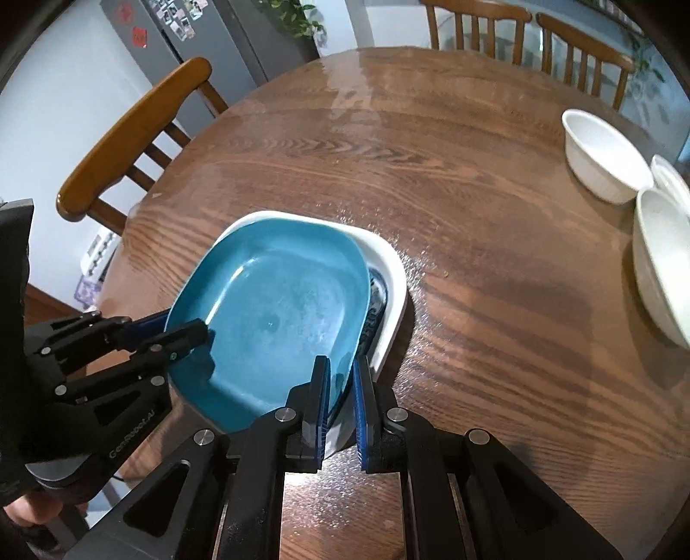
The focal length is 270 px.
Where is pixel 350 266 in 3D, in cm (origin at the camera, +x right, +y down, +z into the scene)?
(0.4, -1.7, 14.9)

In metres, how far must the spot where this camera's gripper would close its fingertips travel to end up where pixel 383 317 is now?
0.033

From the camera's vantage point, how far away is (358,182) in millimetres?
215

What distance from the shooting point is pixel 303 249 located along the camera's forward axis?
16.9cm

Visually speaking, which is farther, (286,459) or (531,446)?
(531,446)

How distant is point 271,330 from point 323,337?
0.115 feet

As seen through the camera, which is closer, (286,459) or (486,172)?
(286,459)

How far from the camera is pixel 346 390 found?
0.393 ft

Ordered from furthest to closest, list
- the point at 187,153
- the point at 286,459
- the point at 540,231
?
the point at 187,153 → the point at 540,231 → the point at 286,459

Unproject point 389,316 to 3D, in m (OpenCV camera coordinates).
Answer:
(0.024, 0.011, 0.134)

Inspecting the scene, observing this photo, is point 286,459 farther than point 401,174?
No

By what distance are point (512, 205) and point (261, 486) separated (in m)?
0.231

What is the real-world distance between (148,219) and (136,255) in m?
0.060

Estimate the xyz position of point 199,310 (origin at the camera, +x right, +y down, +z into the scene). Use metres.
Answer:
(-0.101, 0.010, 0.167)

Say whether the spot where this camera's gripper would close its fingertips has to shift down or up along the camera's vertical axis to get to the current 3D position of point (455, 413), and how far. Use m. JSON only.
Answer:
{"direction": "down", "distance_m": 0.031}

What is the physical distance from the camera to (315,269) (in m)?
0.163

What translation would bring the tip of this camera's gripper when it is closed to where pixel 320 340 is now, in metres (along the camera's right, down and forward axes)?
(-0.014, -0.012, 0.016)

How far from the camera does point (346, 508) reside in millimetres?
122

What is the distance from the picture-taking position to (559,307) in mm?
137

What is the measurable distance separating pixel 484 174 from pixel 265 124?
29.0 centimetres

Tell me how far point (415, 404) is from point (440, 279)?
0.263 ft

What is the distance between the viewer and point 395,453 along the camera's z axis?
0.215 ft

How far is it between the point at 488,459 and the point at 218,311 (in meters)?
0.175

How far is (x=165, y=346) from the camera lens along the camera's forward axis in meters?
0.125

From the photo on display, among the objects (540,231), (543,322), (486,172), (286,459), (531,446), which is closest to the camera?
(286,459)

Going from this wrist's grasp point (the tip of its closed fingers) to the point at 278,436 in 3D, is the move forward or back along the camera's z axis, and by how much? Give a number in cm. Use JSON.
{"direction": "back", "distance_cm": 6.3}

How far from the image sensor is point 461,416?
0.130 m
